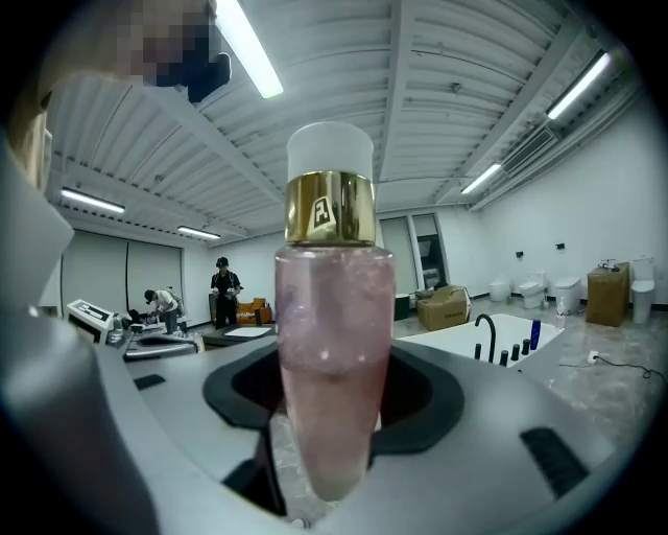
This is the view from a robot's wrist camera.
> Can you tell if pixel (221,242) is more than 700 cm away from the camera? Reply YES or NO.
NO.
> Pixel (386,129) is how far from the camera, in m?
Somewhere near 1.492 m.
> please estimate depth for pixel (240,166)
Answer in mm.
The depth is 1704 mm.
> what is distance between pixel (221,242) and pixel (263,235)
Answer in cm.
Around 164.9 cm.
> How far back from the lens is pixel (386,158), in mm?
Estimated at 1954 mm.
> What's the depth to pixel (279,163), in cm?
Depth: 204.1 cm.
